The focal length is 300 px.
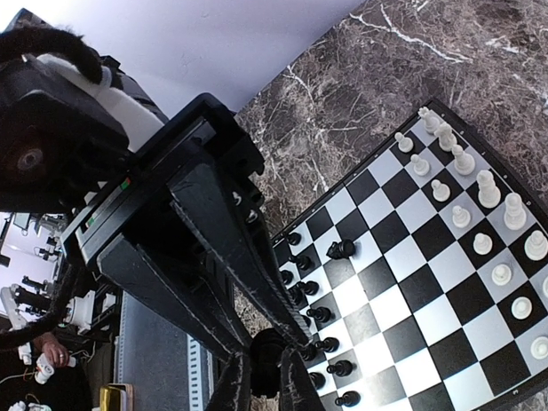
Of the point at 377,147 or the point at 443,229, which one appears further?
the point at 377,147

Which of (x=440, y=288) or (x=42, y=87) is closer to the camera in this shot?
(x=42, y=87)

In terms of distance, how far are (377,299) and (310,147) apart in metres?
0.243

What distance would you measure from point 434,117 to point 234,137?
9.26 inches

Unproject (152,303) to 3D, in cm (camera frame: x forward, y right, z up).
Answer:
(10.3, -4.5, -3.6)

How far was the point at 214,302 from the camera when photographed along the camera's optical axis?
135 mm

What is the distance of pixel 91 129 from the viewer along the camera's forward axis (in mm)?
63

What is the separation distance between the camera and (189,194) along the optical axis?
10.8 cm

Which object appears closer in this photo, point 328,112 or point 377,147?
point 377,147

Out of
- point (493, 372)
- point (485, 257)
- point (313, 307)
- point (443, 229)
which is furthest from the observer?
point (313, 307)

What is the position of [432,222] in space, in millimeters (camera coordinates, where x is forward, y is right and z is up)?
(242, 139, -14)

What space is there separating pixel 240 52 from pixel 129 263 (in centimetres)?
58.4

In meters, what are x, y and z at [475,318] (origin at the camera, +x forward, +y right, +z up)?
(0.186, 0.154, -0.085)

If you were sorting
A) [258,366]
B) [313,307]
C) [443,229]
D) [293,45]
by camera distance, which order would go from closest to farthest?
[258,366] < [443,229] < [313,307] < [293,45]

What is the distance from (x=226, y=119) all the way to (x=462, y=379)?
0.782ft

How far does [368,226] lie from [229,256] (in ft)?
0.707

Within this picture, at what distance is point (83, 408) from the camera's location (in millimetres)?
677

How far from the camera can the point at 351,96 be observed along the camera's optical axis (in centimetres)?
40.1

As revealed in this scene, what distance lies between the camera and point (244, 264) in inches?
4.13

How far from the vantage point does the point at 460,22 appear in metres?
0.296

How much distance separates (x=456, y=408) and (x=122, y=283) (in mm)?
240

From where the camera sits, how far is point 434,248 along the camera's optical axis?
234 mm

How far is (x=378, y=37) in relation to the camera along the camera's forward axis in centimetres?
40.0
